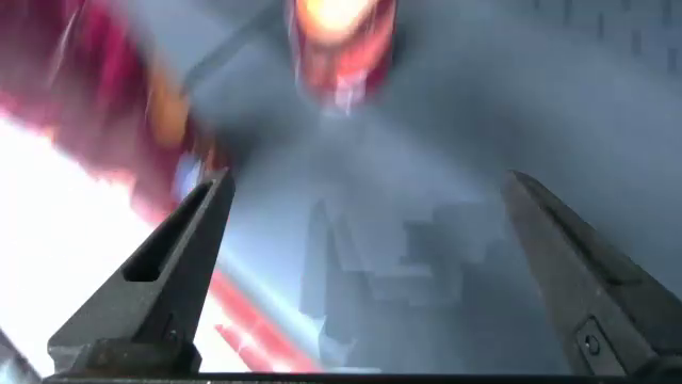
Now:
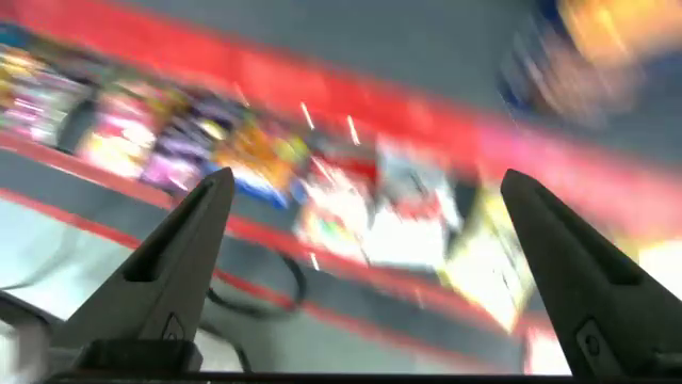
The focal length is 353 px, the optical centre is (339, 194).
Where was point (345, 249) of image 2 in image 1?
out of view
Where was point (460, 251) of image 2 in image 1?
out of view
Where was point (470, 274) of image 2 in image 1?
out of view
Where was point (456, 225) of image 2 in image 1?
out of view
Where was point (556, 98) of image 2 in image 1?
out of view
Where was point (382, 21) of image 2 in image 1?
out of view
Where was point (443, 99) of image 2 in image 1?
out of view
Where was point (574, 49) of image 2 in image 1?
out of view
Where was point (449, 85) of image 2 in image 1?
out of view
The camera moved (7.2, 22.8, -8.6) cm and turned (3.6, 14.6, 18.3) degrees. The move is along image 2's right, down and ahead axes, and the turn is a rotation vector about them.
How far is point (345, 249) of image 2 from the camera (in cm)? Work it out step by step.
Match in image 1: out of view, so can't triangulate
Estimated depth ≈ 61.2 cm
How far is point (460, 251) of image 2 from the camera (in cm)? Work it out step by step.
Match in image 1: out of view, so can't triangulate
Estimated depth ≈ 60.1 cm
